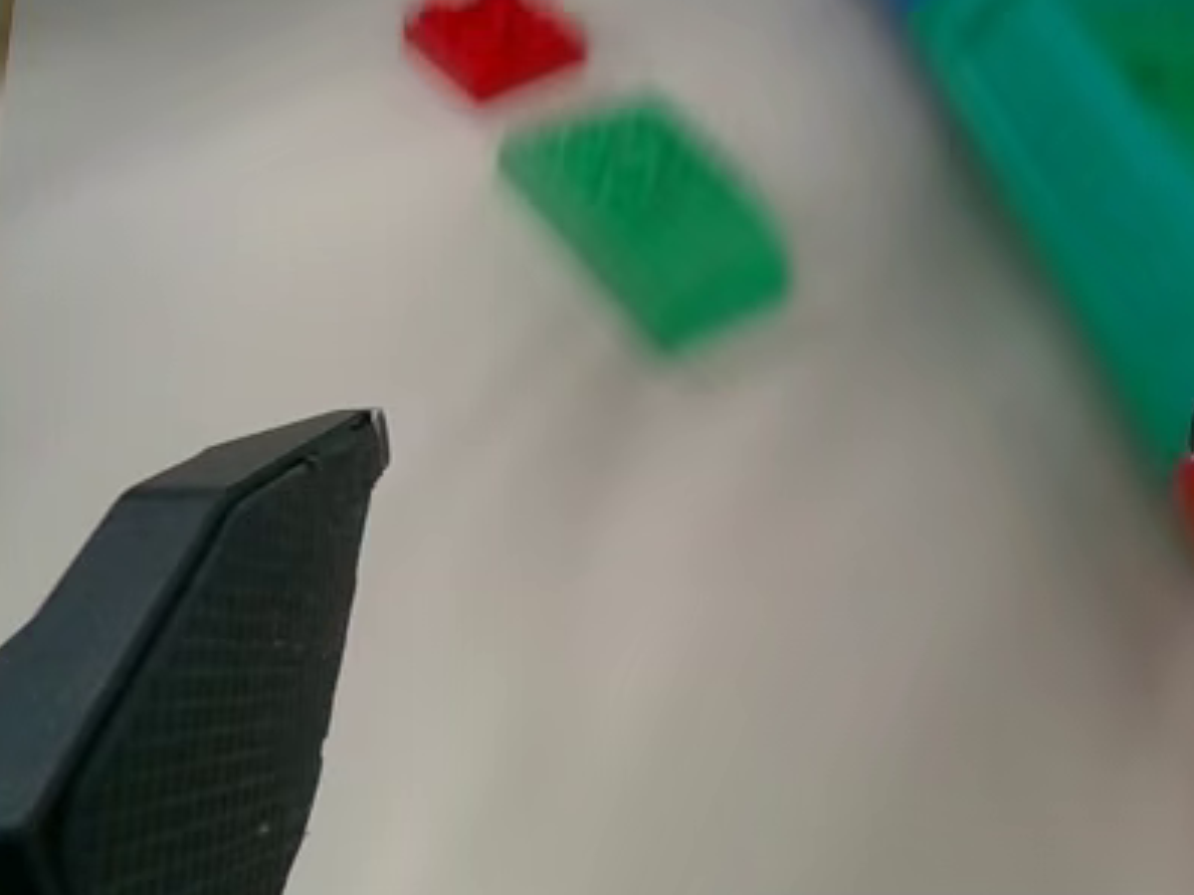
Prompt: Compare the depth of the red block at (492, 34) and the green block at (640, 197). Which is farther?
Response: red block

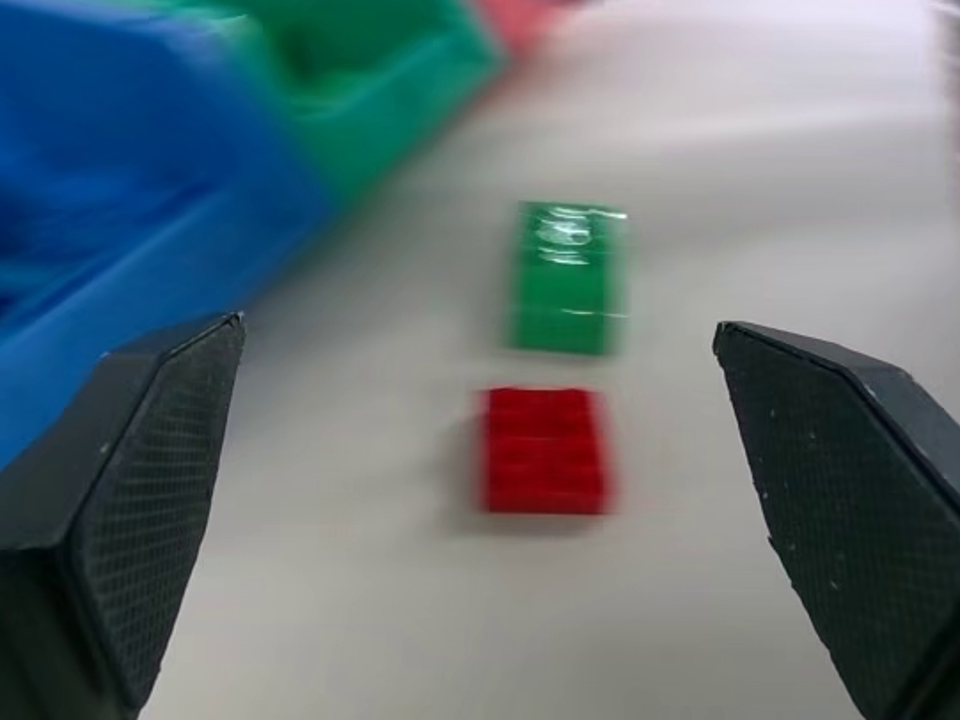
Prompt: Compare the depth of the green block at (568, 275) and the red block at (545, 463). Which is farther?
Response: green block

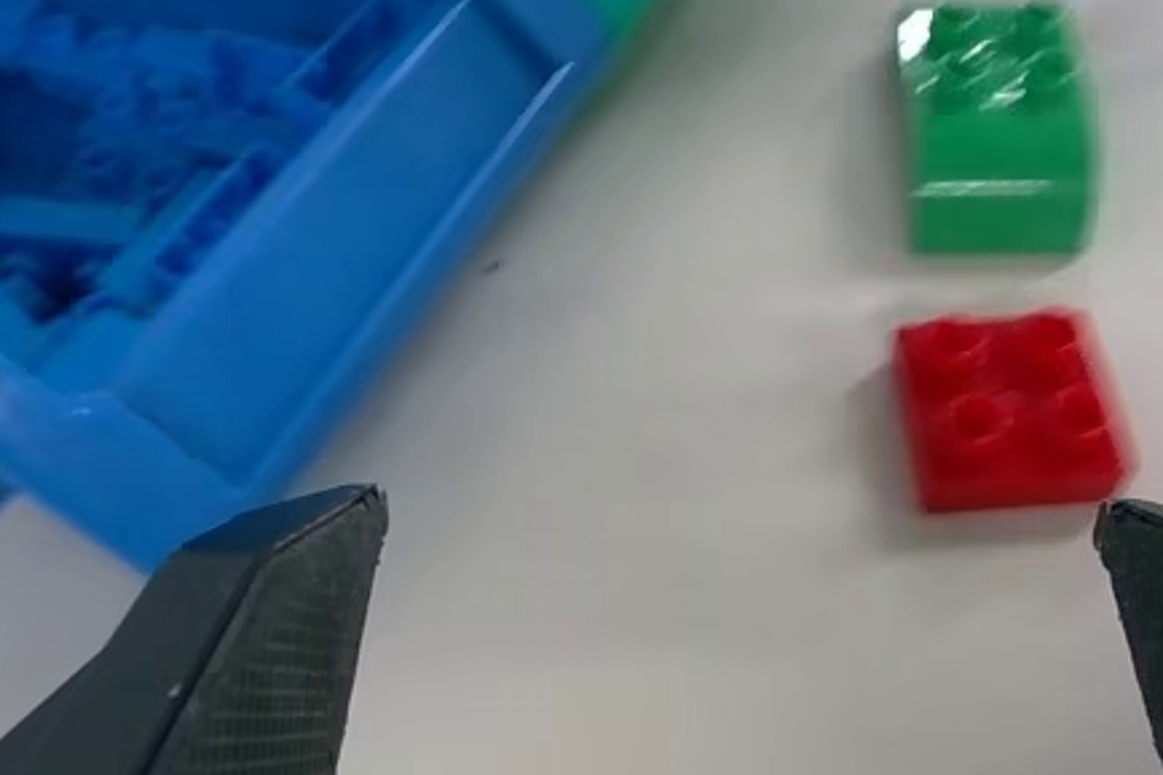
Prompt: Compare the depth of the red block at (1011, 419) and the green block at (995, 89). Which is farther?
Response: green block

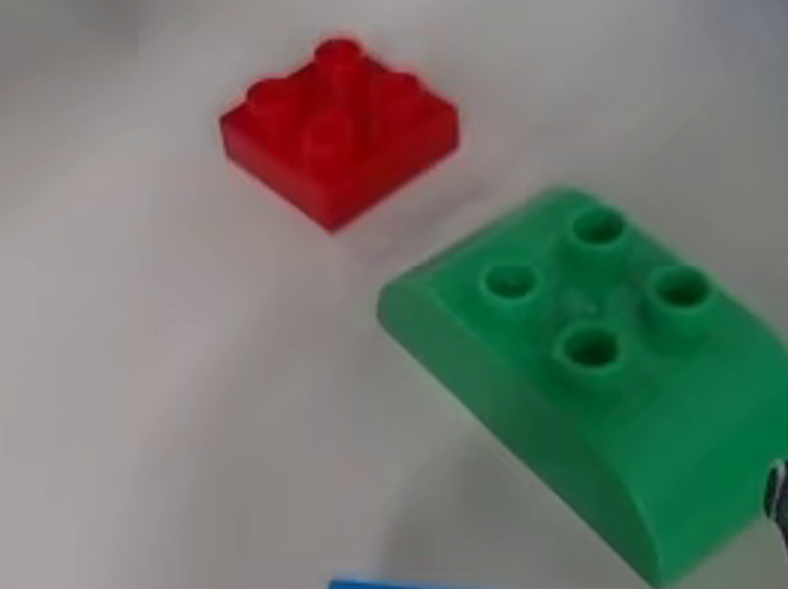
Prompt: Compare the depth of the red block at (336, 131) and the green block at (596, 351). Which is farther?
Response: red block

